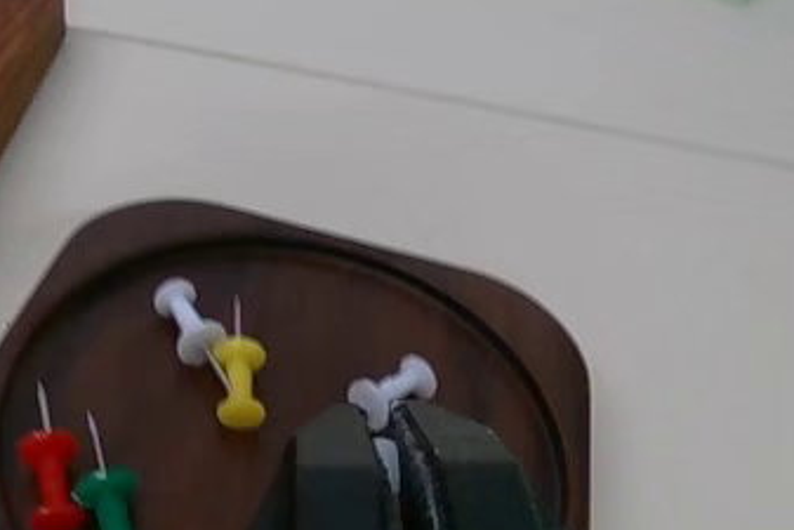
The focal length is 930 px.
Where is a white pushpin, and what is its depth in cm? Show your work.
Location: (173, 293)
Opposite edges: (169, 278), (214, 369)
Span in pixels = sqrt((214 - 169)^2 + (369 - 278)^2) = 102 px
Real span: about 1.9 cm
Distance = focal length * real span / span in pixels = 930 * 1.9 / 102 = 17.3 cm
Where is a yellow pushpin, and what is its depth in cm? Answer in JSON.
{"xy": [241, 356], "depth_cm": 15.6}
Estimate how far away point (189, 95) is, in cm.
22.6
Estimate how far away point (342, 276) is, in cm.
17.7
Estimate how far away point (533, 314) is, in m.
0.178
